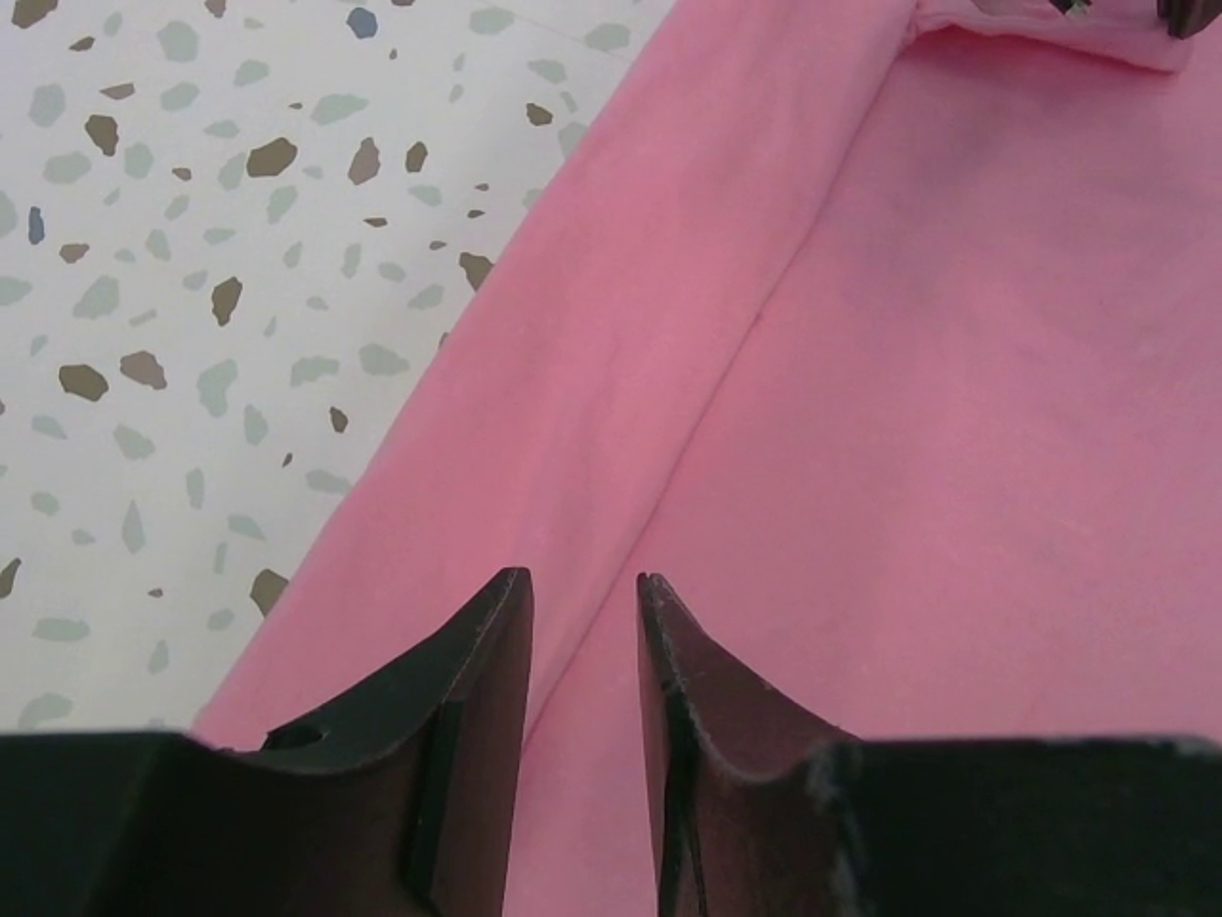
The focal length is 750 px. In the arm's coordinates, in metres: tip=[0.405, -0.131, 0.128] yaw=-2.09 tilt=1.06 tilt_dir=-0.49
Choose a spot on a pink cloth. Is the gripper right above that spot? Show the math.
Pink cloth: pixel (846, 342)
Spot straight below the gripper: (611, 605)
Gap right in the image: about 0.088 m
Gap up in the image: about 0.098 m
Image right, in the arm's axes = (cos(yaw), sin(yaw)) = (cos(-2.09), sin(-2.09)) = (-0.496, -0.868)
Image up, in the arm's axes = (-sin(yaw), cos(yaw)) = (0.868, -0.496)
Move = gap right * image right + gap up * image up = 0.088 * (-0.496, -0.868) + 0.098 * (0.868, -0.496) = (0.041, -0.125) m
New position = tip + move = (0.405, -0.131) + (0.041, -0.125) = (0.446, -0.256) m
Distance to move = sqrt(0.041^2 + (-0.125)^2) = 0.132 m
Lined up (within 0.02 m)? 0.132 >= 0.02, so no
